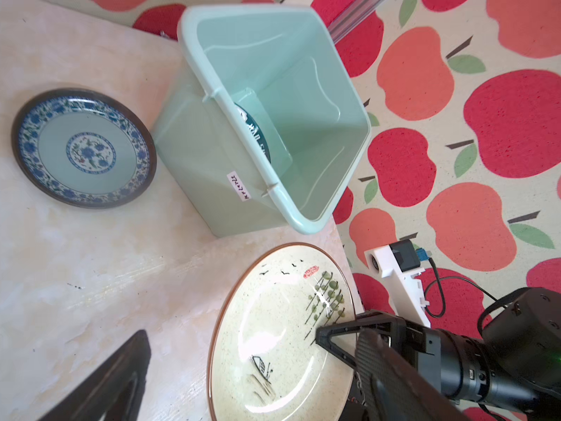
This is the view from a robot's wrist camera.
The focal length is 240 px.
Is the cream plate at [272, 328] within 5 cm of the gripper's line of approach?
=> no
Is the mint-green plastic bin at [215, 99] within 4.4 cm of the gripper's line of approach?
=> no
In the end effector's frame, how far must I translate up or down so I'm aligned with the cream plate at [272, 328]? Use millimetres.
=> You'd move 114 mm down.
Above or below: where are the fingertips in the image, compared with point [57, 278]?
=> In the image, the fingertips are below point [57, 278].
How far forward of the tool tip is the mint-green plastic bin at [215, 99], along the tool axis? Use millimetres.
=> 191 mm forward.
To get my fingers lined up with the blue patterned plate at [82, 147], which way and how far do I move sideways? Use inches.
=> Something like 8.6 in to the left.
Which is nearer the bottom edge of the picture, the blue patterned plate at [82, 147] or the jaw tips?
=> The jaw tips are closer to the bottom edge than the blue patterned plate at [82, 147].
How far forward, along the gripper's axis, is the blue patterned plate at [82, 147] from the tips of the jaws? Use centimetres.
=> About 24.5 cm.
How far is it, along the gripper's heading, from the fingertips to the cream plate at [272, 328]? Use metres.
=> The cream plate at [272, 328] is 0.093 m ahead.
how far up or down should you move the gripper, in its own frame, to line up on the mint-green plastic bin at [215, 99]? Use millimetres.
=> Move the gripper 72 mm up.
